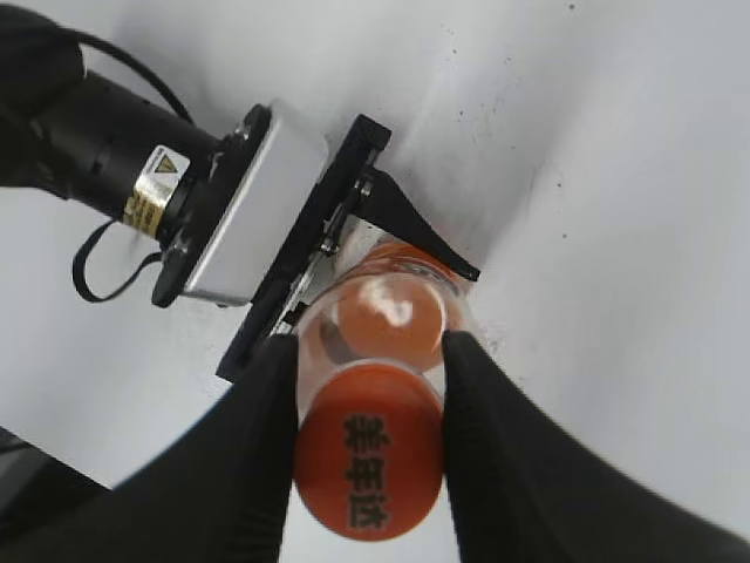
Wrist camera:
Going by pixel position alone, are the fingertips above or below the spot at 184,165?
below

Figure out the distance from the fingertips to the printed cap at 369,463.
2.0 cm

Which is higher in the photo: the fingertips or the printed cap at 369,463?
the fingertips

